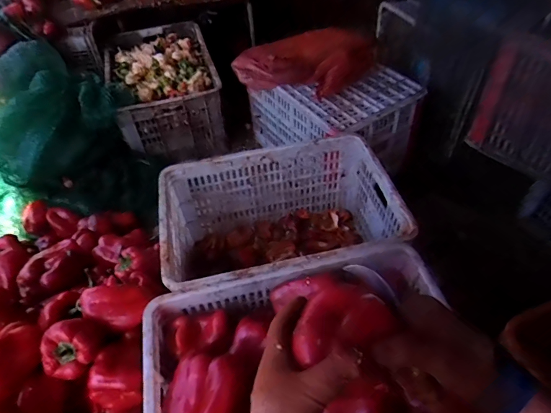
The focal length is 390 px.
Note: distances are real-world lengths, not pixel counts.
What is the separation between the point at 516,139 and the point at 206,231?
80.8 cm

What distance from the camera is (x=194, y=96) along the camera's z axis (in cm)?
118.7

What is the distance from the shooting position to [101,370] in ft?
2.045

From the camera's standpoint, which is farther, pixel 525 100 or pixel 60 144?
pixel 60 144

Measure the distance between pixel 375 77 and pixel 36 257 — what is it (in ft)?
3.252

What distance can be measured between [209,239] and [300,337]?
79.1 cm

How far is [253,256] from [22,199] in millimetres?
690

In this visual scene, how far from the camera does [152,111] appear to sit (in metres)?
1.197

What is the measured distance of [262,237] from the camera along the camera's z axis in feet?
3.590

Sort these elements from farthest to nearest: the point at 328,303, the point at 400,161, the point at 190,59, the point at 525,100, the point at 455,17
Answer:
the point at 190,59 → the point at 400,161 → the point at 455,17 → the point at 525,100 → the point at 328,303

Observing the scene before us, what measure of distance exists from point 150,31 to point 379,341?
1392mm

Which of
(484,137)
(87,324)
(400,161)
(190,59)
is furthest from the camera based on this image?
(190,59)

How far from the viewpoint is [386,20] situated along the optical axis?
4.401 feet

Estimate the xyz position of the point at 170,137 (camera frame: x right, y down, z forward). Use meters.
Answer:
(-0.337, -0.220, 1.254)

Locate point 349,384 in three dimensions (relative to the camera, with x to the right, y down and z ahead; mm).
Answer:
(60, 145, 320)

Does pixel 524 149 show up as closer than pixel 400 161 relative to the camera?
Yes

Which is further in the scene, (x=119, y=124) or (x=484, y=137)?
(x=119, y=124)

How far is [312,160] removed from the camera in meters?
1.032

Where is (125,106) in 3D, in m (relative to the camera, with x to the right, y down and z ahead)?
(-0.452, -0.301, 1.183)

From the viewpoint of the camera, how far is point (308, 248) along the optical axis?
110.4 cm

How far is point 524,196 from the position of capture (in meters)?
1.067

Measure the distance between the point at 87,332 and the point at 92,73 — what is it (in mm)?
940

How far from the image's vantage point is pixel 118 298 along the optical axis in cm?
69.3
